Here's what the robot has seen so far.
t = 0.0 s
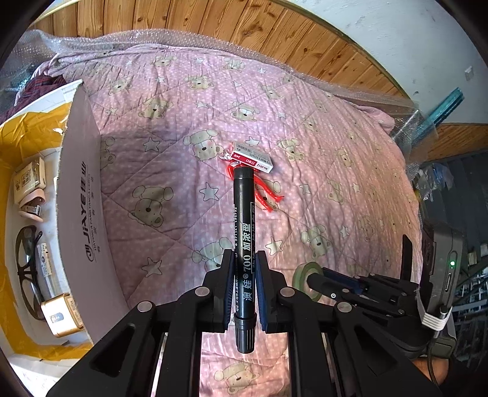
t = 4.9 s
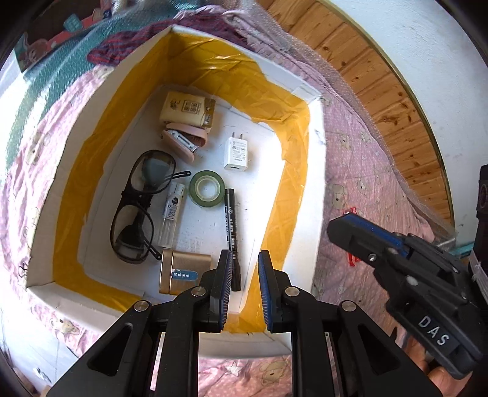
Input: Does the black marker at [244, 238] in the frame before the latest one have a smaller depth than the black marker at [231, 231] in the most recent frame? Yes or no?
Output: yes
